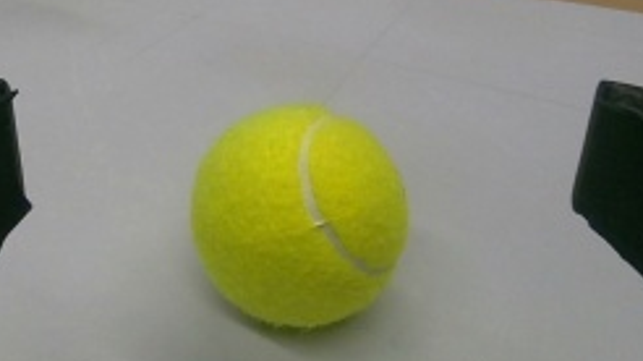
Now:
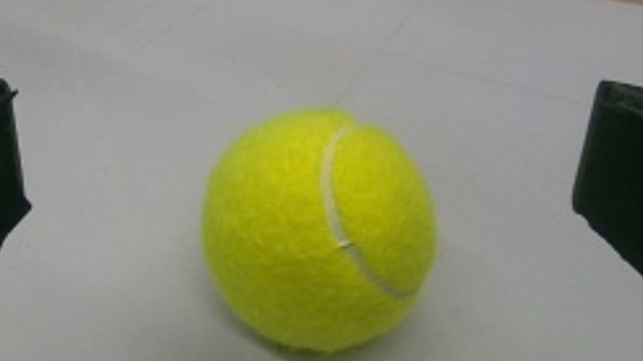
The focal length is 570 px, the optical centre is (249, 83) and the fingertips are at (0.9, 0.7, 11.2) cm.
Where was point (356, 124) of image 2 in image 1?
[333, 116]
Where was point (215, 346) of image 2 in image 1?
[204, 327]
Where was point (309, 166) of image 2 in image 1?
[288, 153]
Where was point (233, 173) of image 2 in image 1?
[219, 163]
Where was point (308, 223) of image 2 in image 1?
[286, 205]
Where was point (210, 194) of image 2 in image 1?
[198, 184]
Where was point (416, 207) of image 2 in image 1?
[388, 191]
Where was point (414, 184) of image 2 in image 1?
[386, 170]
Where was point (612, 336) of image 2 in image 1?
[585, 315]
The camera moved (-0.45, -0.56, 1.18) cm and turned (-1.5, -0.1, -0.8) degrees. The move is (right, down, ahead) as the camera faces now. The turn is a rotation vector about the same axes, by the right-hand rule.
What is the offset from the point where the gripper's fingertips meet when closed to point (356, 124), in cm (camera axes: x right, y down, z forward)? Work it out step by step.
In image 1: (333, 116)
Lens distortion: small
Corrected for the turn = (333, 116) rotated by (1.5, 0.1, 0.8) degrees = (334, 102)
Shift in x = 334 - 356 = -22 px
Pixels from centre = 334 - 249 = 85 px
Depth = (focal length * move right - pixels from centre * move ahead) / shift = (570 * (-0.45) - 85 * 1.18) / (-22) = (-256.5 - 100.3) / (-22) = -356.8 / (-22) = 16.2 cm
Right of the camera = (x - centre x) * depth / focal length = (356 - 249) * 16.2 / 570 = 3.0 cm
Down from the camera = (y - centre y) * depth / focal length = (124 - 83) * 16.2 / 570 = 1.2 cm
From the fingertips = (right, down, depth) - fingertips = (3.0, 1.2, 16.2) - (0.9, 0.7, 11.2) = (2.1, 0.5, 5.0) cm
Between the fingers? no
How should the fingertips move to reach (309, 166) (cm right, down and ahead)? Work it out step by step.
In image 1: (288, 153)
Lens distortion: small
Corrected for the turn = (288, 153) rotated by (1.5, 0.1, 0.8) degrees = (288, 138)
Shift in y = 138 - 166 = -28 px
Pixels from centre = 138 - 83 = 55 px
Depth = (focal length * move down - pixels from centre * move ahead) / shift = (570 * (-0.56) - 55 * 1.18) / (-28) = (-319.2 - 64.9) / (-28) = -384.1 / (-28) = 13.7 cm
Right of the camera = (x - centre x) * depth / focal length = (309 - 249) * 13.7 / 570 = 1.4 cm
Down from the camera = (y - centre y) * depth / focal length = (166 - 83) * 13.7 / 570 = 2.0 cm
From the fingertips = (right, down, depth) - fingertips = (1.4, 2.0, 13.7) - (0.9, 0.7, 11.2) = (0.5, 1.3, 2.5) cm
Between the fingers? no
